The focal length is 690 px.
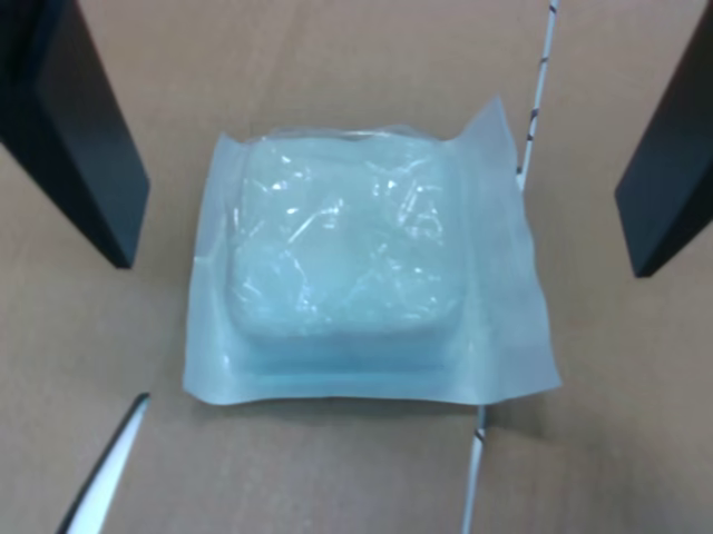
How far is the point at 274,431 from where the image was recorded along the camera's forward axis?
6.08 inches

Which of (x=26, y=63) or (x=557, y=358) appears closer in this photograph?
(x=26, y=63)

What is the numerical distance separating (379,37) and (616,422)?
0.417 feet

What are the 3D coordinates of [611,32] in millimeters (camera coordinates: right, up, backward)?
(73, 68, -202)

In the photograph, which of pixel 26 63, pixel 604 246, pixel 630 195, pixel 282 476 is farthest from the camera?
pixel 604 246

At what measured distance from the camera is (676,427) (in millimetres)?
149

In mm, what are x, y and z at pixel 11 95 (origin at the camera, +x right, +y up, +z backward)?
(-40, 20, -80)

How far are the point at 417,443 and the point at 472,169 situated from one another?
0.234 ft

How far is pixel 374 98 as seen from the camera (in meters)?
0.20

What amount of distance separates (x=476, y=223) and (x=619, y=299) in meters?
0.04

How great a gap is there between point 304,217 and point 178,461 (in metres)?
0.06

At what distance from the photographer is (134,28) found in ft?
0.71

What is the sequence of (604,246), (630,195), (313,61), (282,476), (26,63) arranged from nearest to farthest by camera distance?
1. (26,63)
2. (630,195)
3. (282,476)
4. (604,246)
5. (313,61)

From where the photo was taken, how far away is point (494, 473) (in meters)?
0.15

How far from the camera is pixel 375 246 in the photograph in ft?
0.49

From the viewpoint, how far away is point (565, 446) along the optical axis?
0.488 feet

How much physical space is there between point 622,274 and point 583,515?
0.189 ft

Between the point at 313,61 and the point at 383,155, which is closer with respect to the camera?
the point at 383,155

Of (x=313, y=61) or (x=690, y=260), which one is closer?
(x=690, y=260)

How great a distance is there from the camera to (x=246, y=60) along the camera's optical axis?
0.677ft

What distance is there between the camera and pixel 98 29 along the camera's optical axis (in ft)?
0.71

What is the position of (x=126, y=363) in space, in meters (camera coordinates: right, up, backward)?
(-0.055, -0.023, -0.164)

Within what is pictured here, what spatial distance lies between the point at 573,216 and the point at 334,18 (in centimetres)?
9.6
